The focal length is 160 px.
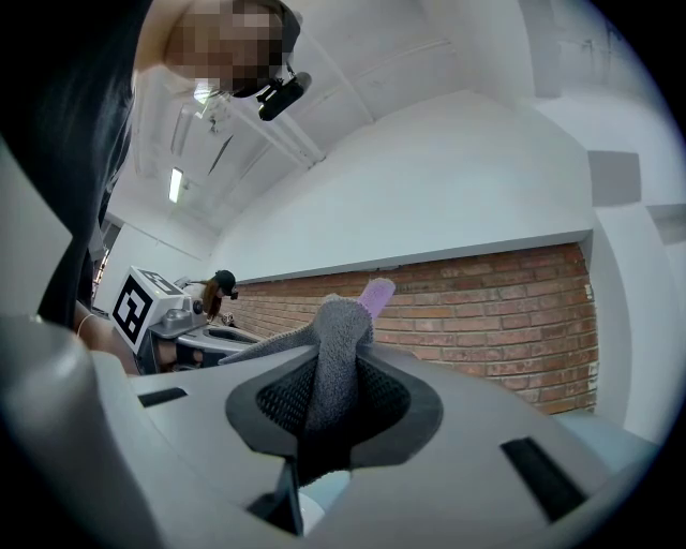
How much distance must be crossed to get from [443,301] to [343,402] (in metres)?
0.714

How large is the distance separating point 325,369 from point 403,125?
5.610 ft

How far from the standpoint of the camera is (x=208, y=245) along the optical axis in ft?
12.036

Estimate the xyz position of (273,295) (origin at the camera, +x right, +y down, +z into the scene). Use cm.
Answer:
(-60.3, 25.7, 141.3)

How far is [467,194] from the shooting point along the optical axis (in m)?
0.585

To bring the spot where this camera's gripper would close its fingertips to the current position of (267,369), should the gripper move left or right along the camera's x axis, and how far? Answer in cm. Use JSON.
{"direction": "left", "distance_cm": 2.7}

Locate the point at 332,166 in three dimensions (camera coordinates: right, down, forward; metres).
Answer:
(-0.063, -0.990, 1.432)

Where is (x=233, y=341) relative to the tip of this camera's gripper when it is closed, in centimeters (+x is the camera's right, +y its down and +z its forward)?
(-9.9, 2.1, 2.9)

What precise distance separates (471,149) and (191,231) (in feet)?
17.396

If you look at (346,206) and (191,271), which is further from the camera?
(191,271)

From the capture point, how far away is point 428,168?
2.516ft

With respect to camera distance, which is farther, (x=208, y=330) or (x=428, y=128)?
(x=428, y=128)

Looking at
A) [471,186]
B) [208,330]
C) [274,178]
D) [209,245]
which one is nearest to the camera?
[208,330]

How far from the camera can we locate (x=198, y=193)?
2.560m

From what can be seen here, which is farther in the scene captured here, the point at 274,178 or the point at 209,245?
the point at 209,245

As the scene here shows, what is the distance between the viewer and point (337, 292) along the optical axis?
0.999 m

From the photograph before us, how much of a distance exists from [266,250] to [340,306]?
1.643 metres

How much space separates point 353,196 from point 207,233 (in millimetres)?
4544

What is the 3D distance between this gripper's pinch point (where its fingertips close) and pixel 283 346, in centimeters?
3.6

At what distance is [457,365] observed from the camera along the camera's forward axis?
496 millimetres

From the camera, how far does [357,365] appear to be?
0.088m

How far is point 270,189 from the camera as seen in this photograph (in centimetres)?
241.5

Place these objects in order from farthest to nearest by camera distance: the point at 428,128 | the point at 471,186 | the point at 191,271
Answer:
the point at 191,271 → the point at 428,128 → the point at 471,186

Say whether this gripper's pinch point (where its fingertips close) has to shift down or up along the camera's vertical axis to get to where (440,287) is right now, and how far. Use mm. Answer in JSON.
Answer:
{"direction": "down", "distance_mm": 39}

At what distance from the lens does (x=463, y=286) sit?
0.596 metres

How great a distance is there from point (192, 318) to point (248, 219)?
9.671 ft

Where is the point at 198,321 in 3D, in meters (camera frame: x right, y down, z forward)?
(-0.167, 0.064, 0.150)
